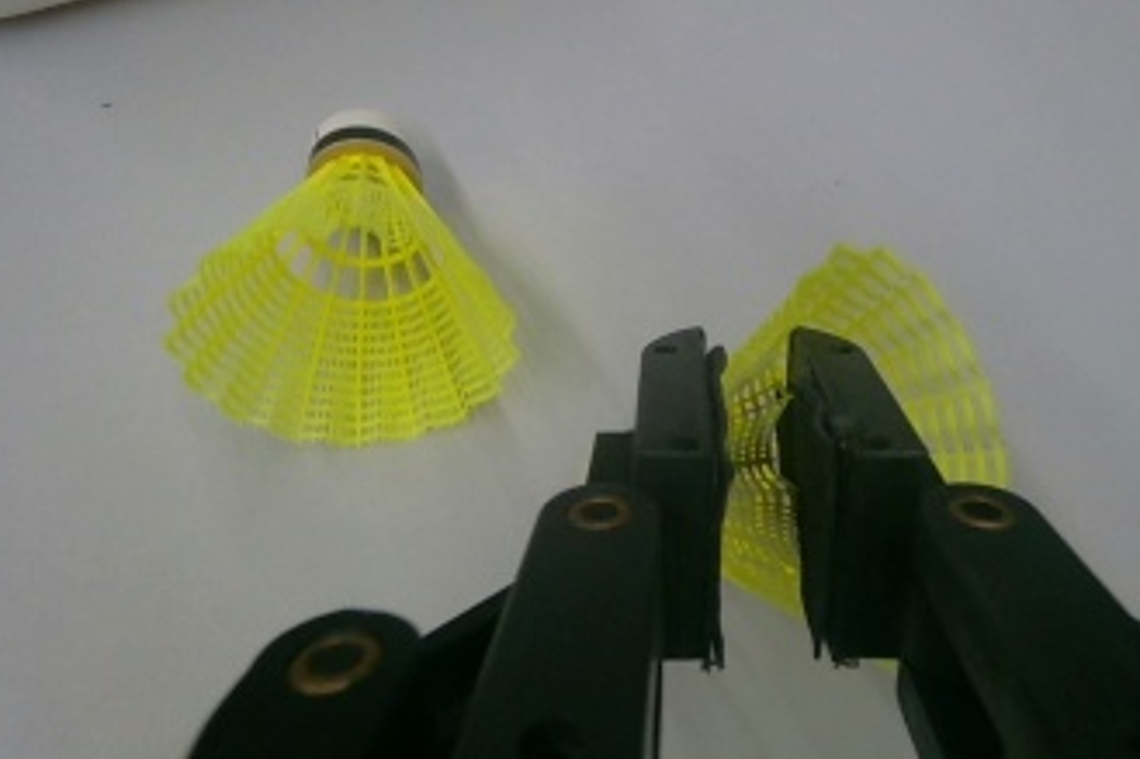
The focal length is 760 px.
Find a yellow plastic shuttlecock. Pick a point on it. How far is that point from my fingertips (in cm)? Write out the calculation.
Where the fingertips would meet: pixel (744, 386), depth: about 11.2 cm
Yellow plastic shuttlecock: pixel (341, 334), depth: about 18.0 cm
Ahead = object depth - fingertip depth = 18.0 - 11.2 = 6.8 cm
Right of the fingertips: about -9.1 cm
Down from the fingertips: about -0.8 cm
Distance = sqrt(ahead^2 + right^2 + down^2) = sqrt(6.8^2 + (-9.1)^2 + (-0.8)^2) = 11.4 cm
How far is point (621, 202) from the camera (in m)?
0.204
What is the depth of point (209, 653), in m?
0.157
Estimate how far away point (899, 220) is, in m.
0.203
